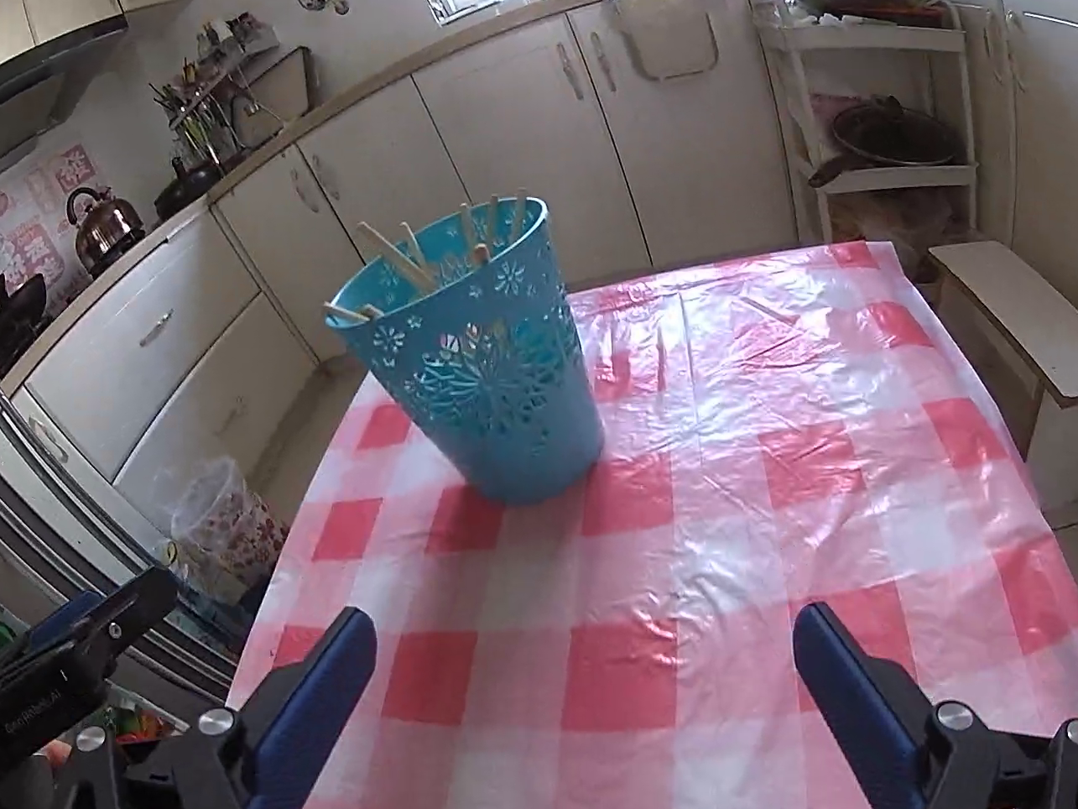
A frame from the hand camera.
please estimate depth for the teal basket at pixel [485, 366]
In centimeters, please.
24.4

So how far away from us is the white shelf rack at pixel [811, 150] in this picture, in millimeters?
785

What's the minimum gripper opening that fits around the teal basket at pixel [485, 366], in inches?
4.3

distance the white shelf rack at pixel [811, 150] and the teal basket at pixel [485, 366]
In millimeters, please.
914

